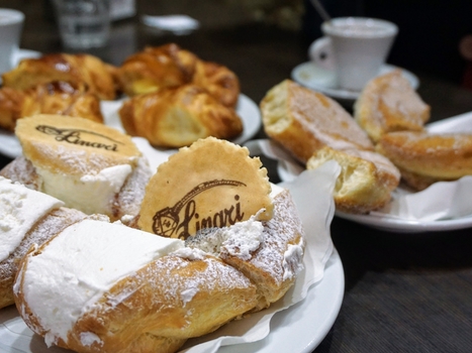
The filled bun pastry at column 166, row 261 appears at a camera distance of 34.5 cm.
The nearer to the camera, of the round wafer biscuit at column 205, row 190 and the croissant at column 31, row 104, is the round wafer biscuit.
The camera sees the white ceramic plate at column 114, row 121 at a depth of 59.6 cm.
